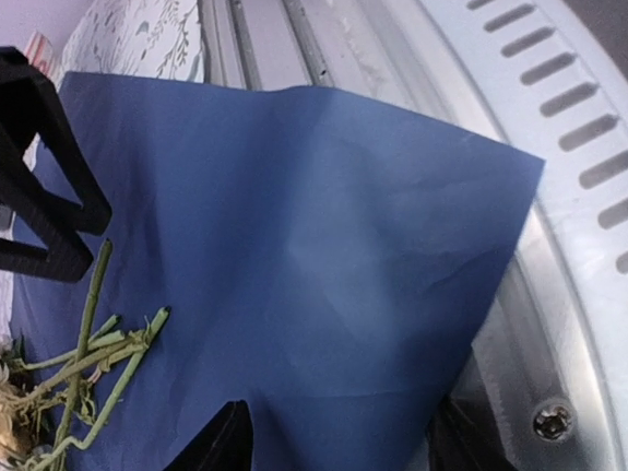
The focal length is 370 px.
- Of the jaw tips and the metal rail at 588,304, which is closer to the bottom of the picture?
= the jaw tips
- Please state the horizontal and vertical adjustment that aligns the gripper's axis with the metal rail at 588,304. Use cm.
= 5.9 right, 4.0 up
